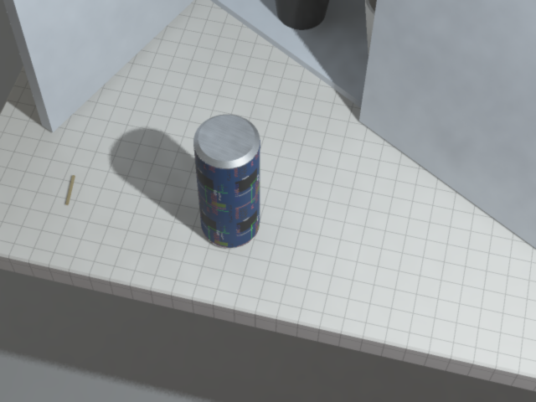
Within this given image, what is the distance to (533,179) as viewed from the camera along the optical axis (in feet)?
2.65

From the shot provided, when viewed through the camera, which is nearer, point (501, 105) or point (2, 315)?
point (501, 105)

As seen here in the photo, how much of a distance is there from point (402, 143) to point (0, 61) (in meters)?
1.09

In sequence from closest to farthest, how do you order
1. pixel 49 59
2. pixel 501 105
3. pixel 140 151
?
pixel 501 105 → pixel 49 59 → pixel 140 151

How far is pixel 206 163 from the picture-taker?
76.2 centimetres

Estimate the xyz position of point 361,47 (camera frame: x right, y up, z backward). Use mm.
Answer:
(95, 156, -987)

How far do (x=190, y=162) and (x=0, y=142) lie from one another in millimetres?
183

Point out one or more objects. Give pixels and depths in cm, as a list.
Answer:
- can [228,179]: 77.2 cm

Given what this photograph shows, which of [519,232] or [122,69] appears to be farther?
[122,69]

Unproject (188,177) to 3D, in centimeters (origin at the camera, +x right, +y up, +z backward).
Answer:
(-7.4, 2.2, -90.9)

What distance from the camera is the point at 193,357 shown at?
4.856 ft

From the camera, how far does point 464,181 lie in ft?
2.89

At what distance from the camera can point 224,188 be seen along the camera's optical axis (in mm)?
783

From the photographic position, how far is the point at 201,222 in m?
0.86

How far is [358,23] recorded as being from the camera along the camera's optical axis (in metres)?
1.00

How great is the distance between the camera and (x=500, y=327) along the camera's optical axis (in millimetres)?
831

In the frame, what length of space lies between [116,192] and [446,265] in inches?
12.10

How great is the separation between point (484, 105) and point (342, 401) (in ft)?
2.48
